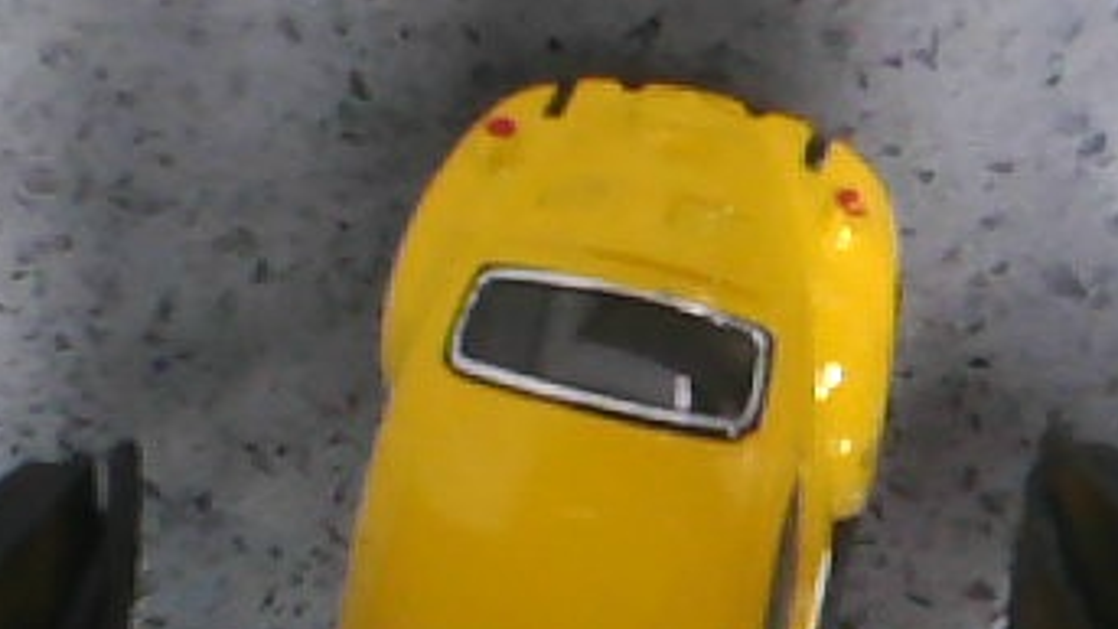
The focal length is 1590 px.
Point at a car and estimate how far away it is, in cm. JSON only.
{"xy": [640, 307], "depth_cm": 12.1}
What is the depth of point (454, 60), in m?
0.162
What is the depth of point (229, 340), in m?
0.170
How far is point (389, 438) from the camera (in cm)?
12.4
